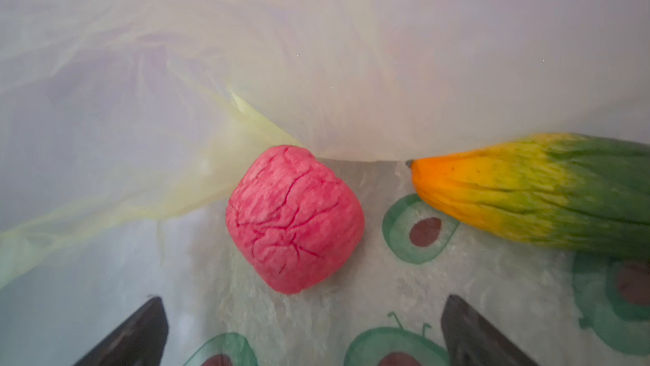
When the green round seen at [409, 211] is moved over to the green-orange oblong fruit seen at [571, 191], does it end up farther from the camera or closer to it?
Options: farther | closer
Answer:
closer
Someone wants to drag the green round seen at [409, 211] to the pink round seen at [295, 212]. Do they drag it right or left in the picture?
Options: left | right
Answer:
left
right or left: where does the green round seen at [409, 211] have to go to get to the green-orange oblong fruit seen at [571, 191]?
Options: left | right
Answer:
right
